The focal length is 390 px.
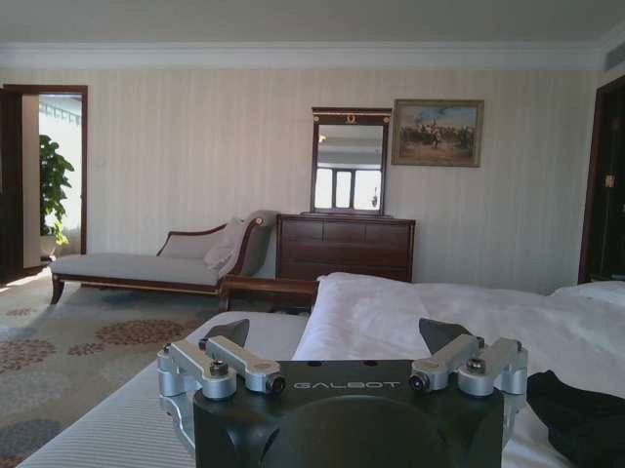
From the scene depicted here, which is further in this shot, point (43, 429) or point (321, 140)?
point (321, 140)

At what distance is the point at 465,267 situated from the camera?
357.5 cm

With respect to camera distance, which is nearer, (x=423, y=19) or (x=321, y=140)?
(x=423, y=19)

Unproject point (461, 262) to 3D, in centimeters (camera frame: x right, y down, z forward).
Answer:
(137.9, 21.5, 357.6)

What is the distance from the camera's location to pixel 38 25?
11.302ft

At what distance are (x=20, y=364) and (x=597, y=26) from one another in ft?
15.252

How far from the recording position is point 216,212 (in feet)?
12.487

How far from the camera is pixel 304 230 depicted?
3.240 meters

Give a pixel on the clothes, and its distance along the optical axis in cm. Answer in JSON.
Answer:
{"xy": [584, 421], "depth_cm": 43.9}

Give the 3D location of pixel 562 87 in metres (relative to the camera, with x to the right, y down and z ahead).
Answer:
(2.214, -1.356, 3.380)

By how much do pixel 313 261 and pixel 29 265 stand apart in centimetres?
339.5

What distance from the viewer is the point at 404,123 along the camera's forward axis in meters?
3.542

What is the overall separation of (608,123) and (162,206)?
4.107 m

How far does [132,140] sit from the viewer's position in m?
3.851

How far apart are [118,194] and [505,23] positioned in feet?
12.591

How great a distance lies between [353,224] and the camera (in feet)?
10.493

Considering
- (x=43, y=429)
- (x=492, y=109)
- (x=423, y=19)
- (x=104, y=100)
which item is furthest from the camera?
(x=104, y=100)

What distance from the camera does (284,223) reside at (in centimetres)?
325.5
